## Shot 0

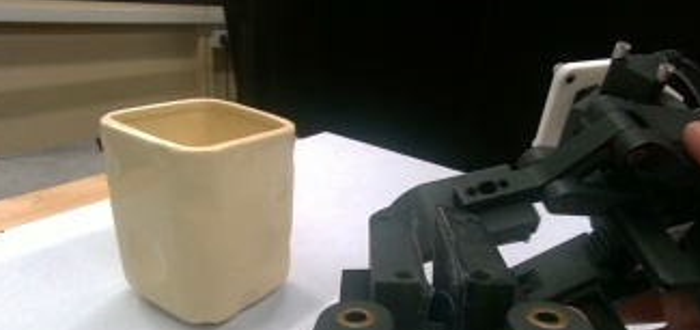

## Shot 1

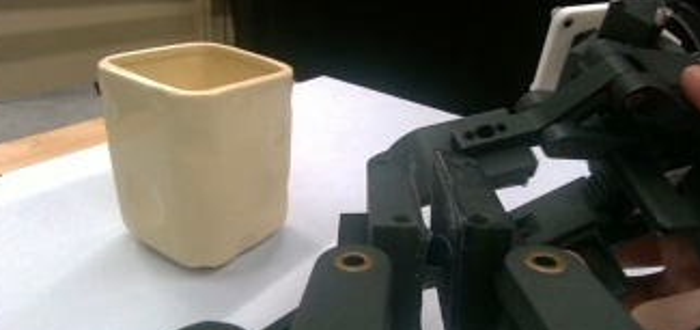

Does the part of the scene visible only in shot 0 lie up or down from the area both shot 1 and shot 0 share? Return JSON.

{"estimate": "up"}

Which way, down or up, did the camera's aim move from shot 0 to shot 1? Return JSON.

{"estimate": "down"}

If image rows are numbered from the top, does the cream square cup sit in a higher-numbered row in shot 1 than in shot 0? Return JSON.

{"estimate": "no"}

